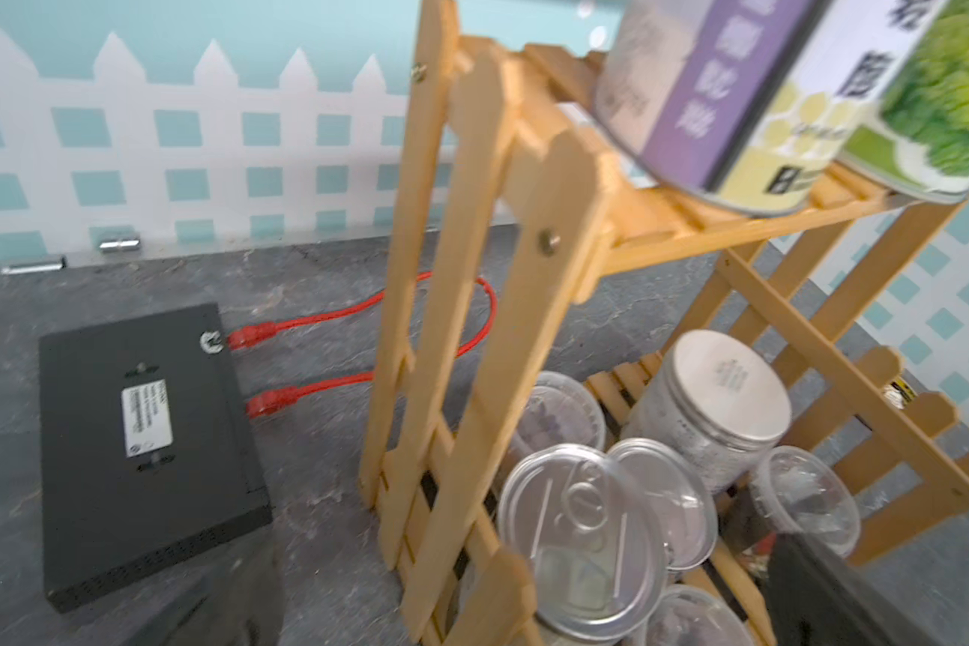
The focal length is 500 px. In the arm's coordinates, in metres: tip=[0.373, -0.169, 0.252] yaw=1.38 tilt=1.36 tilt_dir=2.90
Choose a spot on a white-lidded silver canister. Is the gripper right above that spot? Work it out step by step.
White-lidded silver canister: pixel (575, 515)
Spot straight below the gripper: below the image
Offset right in the image ≈ 0.051 m
Offset up in the image ≈ 0.067 m
Image right, in the arm's axes = (cos(yaw), sin(yaw)) = (cos(1.38), sin(1.38)) = (0.190, 0.982)
Image up, in the arm's axes = (-sin(yaw), cos(yaw)) = (-0.982, 0.190)
Move = offset right · image right + offset up · image up = 0.051 · (0.190, 0.982) + 0.067 · (-0.982, 0.190) = (-0.056, 0.063) m
Goal = tip + move = (0.373, -0.169) + (-0.056, 0.063) = (0.317, -0.106) m
Length of the move = √((-0.056)² + 0.063²) = 0.084 m
Lined up (within 0.02 m)? 0.084 ≥ 0.02, so no
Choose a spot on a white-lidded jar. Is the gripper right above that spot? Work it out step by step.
White-lidded jar: pixel (715, 406)
Spot straight below the gripper: below the image
Offset right in the image ≈ 0.156 m
Offset up in the image ≈ 0.154 m
Image right, in the arm's axes = (cos(yaw), sin(yaw)) = (cos(1.38), sin(1.38)) = (0.190, 0.982)
Image up, in the arm's axes = (-sin(yaw), cos(yaw)) = (-0.982, 0.190)
Move = offset right · image right + offset up · image up = 0.156 · (0.190, 0.982) + 0.154 · (-0.982, 0.190) = (-0.122, 0.182) m
Goal = tip + move = (0.373, -0.169) + (-0.122, 0.182) = (0.251, 0.013) m
Length of the move = √((-0.122)² + 0.182²) = 0.219 m
Lined up (within 0.02 m)? 0.219 ≥ 0.02, so no
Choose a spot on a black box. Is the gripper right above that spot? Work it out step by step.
Black box: pixel (155, 491)
Spot straight below the gripper: below the image
Offset right in the image ≈ -0.155 m
Offset up in the image ≈ 0.103 m
Image right, in the arm's axes = (cos(yaw), sin(yaw)) = (cos(1.38), sin(1.38)) = (0.190, 0.982)
Image up, in the arm's axes = (-sin(yaw), cos(yaw)) = (-0.982, 0.190)
Move = offset right · image right + offset up · image up = -0.155 · (0.190, 0.982) + 0.103 · (-0.982, 0.190) = (-0.131, -0.133) m
Goal = tip + move = (0.373, -0.169) + (-0.131, -0.133) = (0.242, -0.302) m
Length of the move = √((-0.131)² + (-0.133)²) = 0.187 m
Lined up (within 0.02 m)? 0.187 ≥ 0.02, so no
